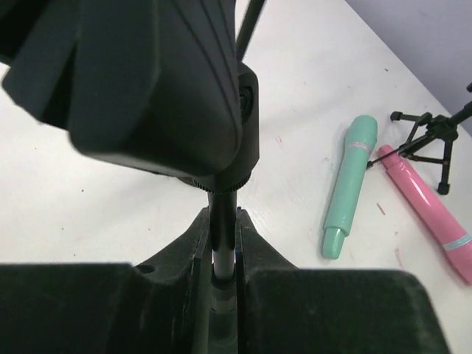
To grasp the mint-teal microphone seen at x=361, y=136, what opening width is needed?
A. 5.5 centimetres
B. 3.3 centimetres
C. 9.1 centimetres
=> B
Report the depth value at the pink microphone seen at x=450, y=234.
A. 21.6 centimetres
B. 39.9 centimetres
=> B
